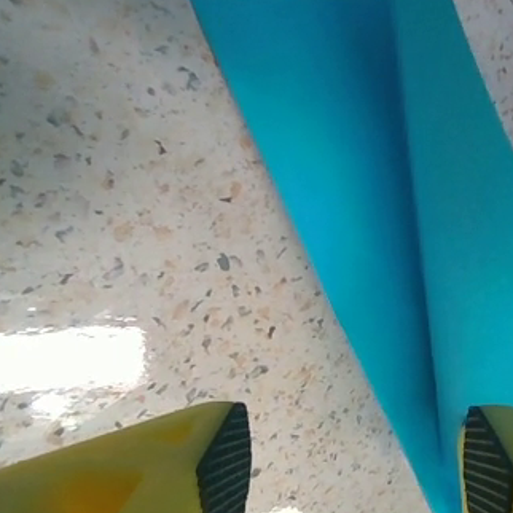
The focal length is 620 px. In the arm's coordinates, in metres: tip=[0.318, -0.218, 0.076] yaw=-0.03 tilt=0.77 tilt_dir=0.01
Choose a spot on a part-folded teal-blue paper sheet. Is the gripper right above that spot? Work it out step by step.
Part-folded teal-blue paper sheet: at (403, 86)
Going straight down, the gripper lands at: (149, 268)
Offset right in the image: about 0.067 m
Offset up in the image: about 0.031 m
Image right, in the arm's axes = (cos(yaw), sin(yaw)) = (cos(-0.03), sin(-0.03)) = (1.000, -0.030)
Image up, in the arm's axes = (-sin(yaw), cos(yaw)) = (0.030, 1.000)
Move = offset right * image right + offset up * image up = 0.067 * (1.000, -0.030) + 0.031 * (0.030, 1.000) = (0.068, 0.029) m
Target = tip + move = (0.318, -0.218) + (0.068, 0.029) = (0.386, -0.189) m
Distance to move = sqrt(0.068^2 + 0.029^2) = 0.074 m
Lined up (within 0.02 m)? 0.074 >= 0.02, so no
